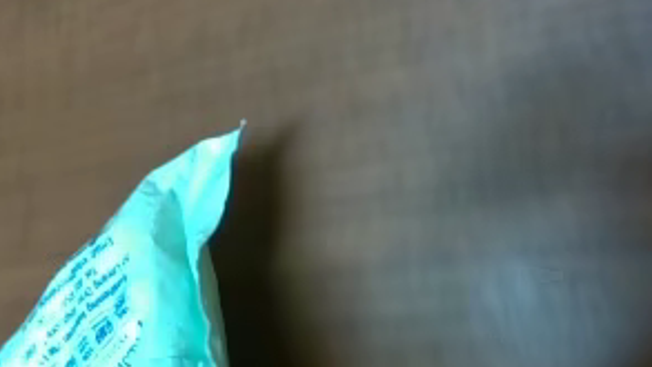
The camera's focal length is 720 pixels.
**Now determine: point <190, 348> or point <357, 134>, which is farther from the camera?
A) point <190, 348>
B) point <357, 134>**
B) point <357, 134>

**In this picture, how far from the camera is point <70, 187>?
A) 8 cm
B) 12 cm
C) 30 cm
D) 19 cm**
B) 12 cm

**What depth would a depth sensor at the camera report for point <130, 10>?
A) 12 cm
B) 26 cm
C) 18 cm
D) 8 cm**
A) 12 cm

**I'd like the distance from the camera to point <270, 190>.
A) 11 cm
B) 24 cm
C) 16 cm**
A) 11 cm

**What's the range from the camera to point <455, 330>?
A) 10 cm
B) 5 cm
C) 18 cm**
A) 10 cm

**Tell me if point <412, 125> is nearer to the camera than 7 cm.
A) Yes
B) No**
B) No

